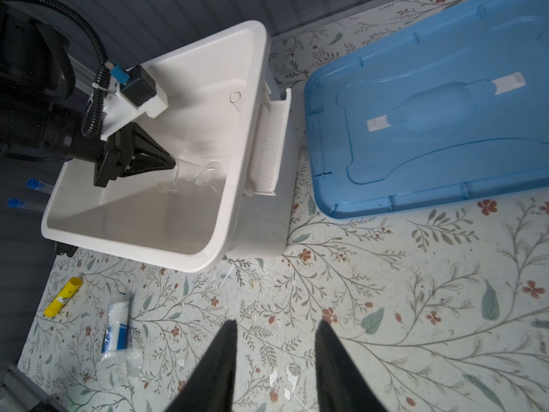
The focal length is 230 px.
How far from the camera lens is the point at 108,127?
11.18 inches

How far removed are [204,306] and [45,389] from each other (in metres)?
0.44

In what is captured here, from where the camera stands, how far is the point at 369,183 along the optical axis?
30.1 cm

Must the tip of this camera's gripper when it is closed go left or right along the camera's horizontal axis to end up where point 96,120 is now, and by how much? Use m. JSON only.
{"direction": "left", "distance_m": 0.204}

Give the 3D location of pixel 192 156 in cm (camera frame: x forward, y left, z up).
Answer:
(47.8, 17.0, 9.7)

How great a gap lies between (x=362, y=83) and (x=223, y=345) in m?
0.37

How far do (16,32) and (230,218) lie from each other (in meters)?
0.27

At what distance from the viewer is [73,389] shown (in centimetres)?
45.6

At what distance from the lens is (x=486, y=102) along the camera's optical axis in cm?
26.3

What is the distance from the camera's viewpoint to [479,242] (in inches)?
9.39

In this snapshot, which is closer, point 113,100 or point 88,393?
point 113,100

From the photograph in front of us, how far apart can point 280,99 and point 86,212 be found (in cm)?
33.8

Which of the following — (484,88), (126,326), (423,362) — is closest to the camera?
(423,362)

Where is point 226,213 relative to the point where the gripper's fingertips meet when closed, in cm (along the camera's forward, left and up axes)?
(8.2, 3.7, 4.3)

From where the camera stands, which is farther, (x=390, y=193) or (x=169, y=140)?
(x=169, y=140)

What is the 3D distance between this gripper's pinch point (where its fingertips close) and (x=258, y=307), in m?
0.25

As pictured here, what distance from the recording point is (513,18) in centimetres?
27.3

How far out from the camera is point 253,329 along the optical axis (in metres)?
0.33

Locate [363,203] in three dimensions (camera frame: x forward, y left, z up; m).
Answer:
(0.300, -0.116, 0.004)

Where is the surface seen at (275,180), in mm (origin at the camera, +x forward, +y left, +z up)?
(192, -1, 20)

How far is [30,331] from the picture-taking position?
58.1cm

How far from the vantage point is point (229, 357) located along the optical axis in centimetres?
7.9

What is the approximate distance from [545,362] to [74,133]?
0.52 meters

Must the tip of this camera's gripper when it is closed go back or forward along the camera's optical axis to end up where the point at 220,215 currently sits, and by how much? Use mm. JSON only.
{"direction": "forward", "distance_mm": 85}

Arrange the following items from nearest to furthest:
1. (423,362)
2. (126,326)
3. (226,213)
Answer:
(226,213)
(423,362)
(126,326)

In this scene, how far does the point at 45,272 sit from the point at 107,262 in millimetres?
291

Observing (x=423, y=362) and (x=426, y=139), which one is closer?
(x=423, y=362)
